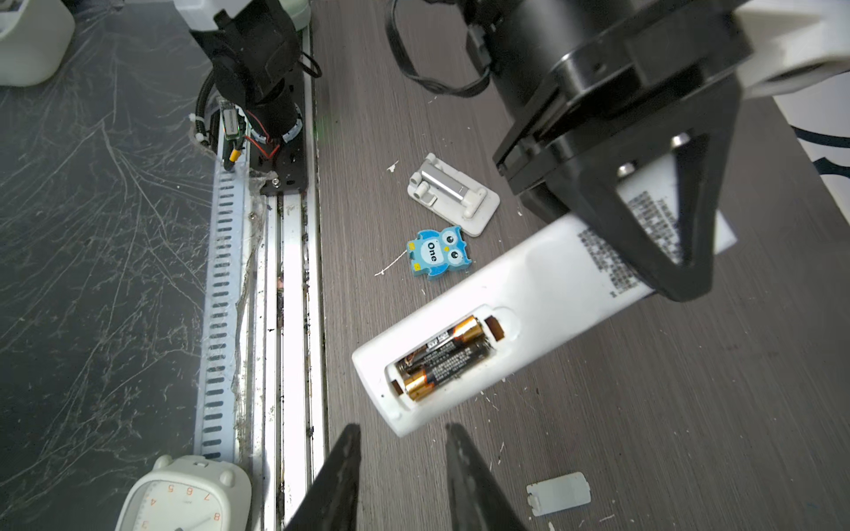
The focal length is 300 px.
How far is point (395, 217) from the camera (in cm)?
38.4
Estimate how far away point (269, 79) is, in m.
0.30
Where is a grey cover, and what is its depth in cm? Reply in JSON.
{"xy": [559, 492], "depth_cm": 29.6}
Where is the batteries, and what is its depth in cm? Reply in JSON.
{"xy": [445, 363], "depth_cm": 14.6}
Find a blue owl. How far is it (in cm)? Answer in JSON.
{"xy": [437, 252], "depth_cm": 35.2}
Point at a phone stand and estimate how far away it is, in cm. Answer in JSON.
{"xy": [453, 195], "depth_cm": 37.1}
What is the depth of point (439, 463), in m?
0.30
